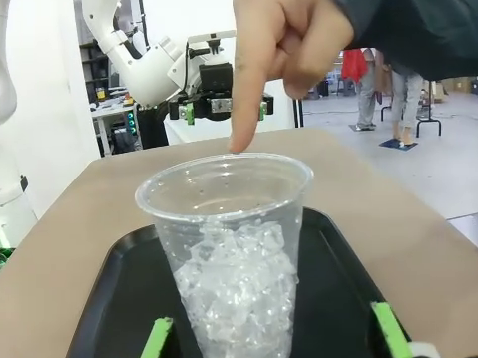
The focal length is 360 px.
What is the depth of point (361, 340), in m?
0.256
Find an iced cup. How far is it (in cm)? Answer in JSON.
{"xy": [215, 263], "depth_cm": 16.2}
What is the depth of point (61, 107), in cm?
151.0
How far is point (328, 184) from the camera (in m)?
0.537
